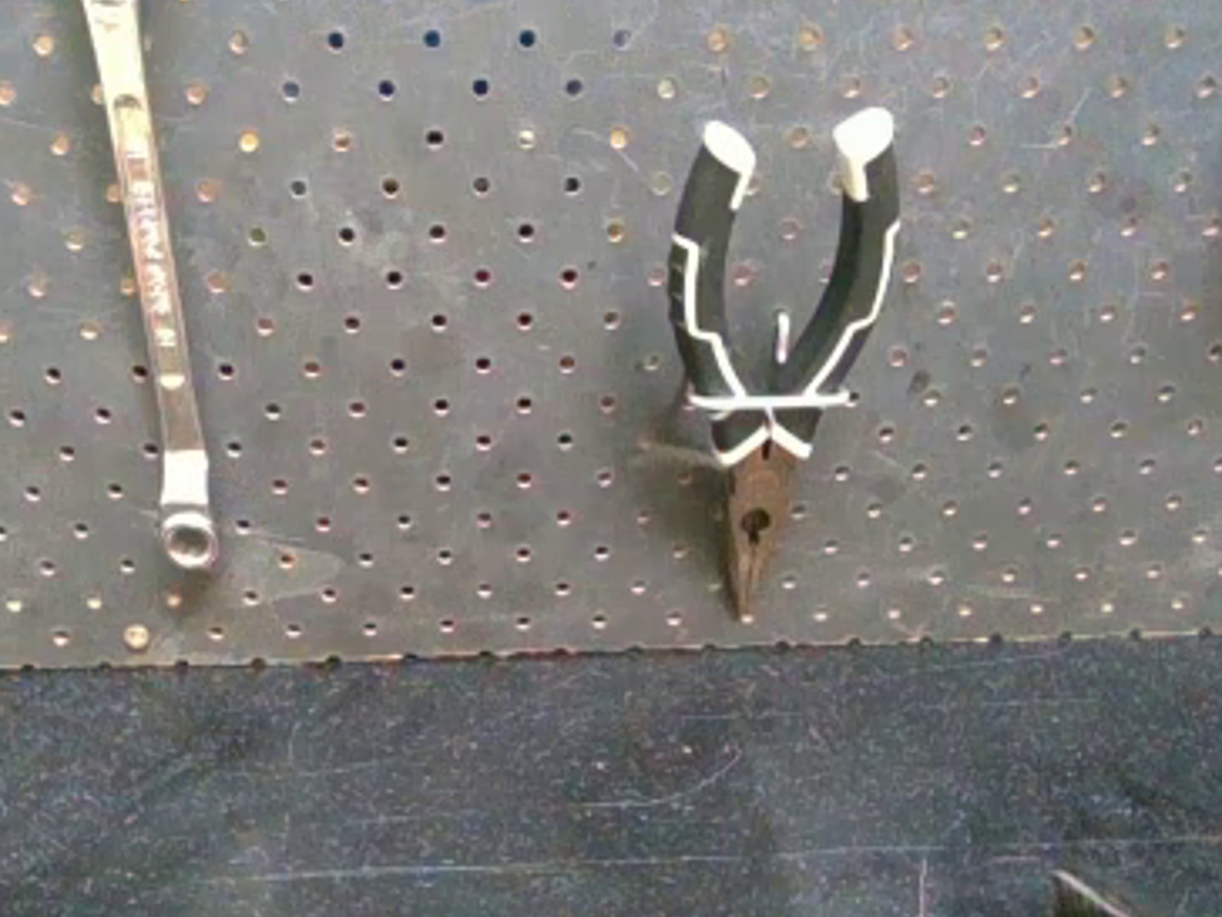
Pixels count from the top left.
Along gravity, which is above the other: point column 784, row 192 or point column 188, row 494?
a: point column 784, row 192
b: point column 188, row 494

a: point column 784, row 192

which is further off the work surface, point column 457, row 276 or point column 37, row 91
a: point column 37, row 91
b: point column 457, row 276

a: point column 37, row 91

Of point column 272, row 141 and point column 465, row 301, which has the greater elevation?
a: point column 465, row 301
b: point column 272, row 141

b: point column 272, row 141

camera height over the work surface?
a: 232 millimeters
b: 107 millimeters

a: 232 millimeters

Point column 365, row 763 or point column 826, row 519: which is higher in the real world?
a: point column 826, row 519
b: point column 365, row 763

a: point column 826, row 519

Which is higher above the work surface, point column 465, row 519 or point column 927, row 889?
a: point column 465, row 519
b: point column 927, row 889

a: point column 465, row 519

